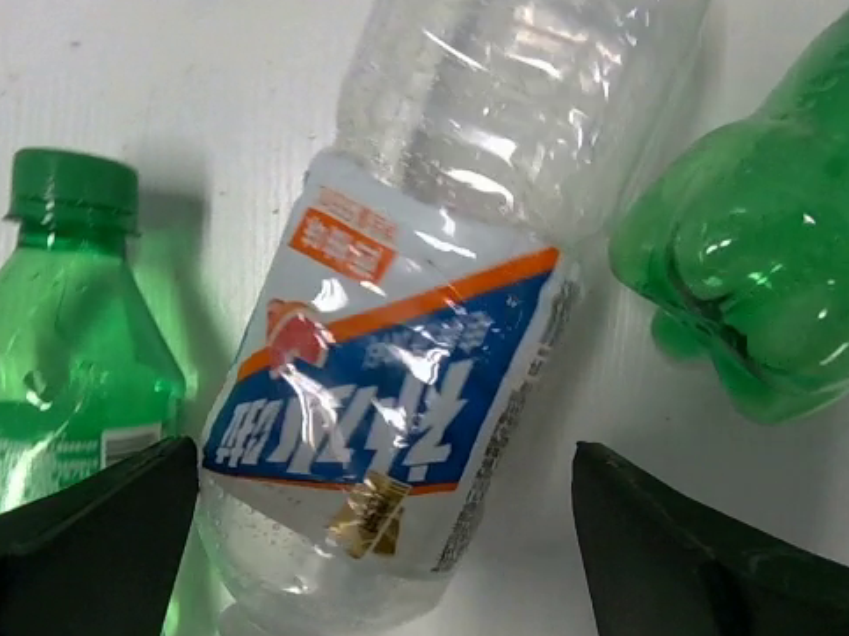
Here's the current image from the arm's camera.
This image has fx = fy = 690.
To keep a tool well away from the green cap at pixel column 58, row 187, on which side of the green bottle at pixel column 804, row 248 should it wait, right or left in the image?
Right

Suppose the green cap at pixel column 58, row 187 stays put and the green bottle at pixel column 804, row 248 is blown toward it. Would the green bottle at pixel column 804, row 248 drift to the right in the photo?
No

